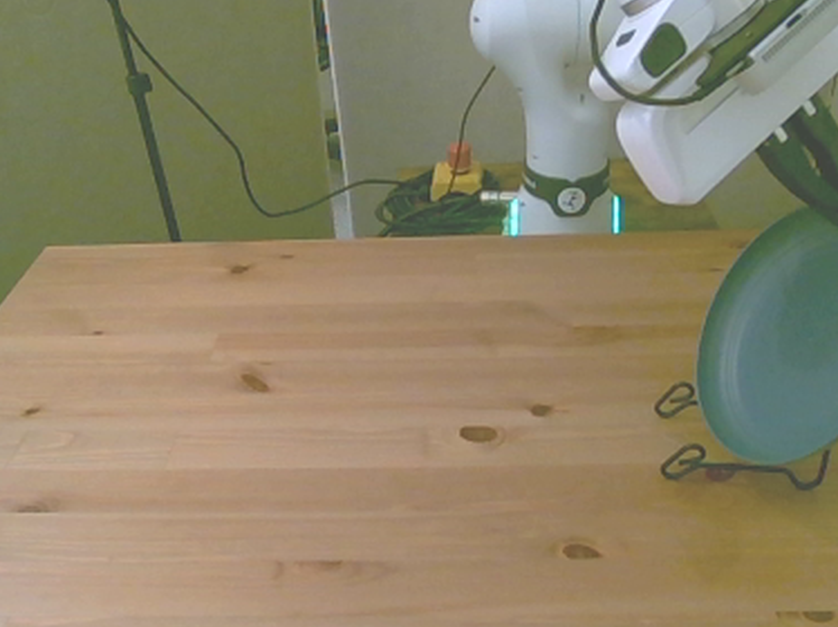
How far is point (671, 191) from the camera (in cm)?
56.0
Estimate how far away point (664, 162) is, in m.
0.55
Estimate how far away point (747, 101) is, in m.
0.56
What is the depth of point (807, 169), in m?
0.59
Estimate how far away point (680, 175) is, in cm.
55.8
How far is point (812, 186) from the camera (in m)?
0.59
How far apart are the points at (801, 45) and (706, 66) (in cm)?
7.5
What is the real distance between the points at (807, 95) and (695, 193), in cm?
10.2
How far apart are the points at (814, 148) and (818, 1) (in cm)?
9.5
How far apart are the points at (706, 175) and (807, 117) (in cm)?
8.6
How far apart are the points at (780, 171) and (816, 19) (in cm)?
10.0
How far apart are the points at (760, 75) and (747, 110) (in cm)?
2.4
